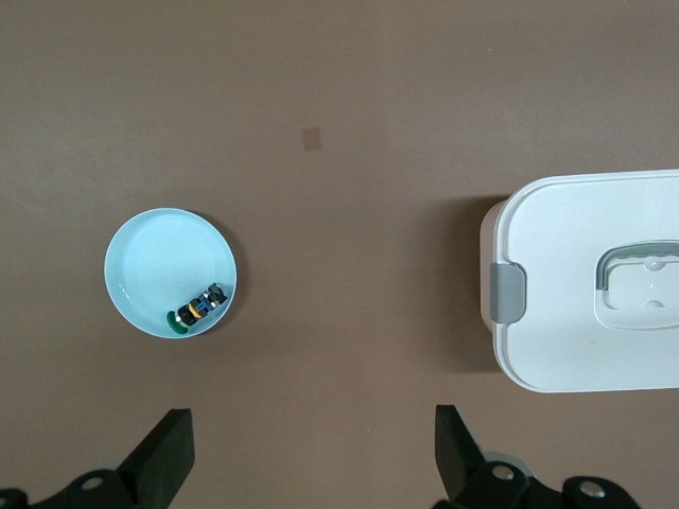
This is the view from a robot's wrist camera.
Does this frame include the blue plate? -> Yep
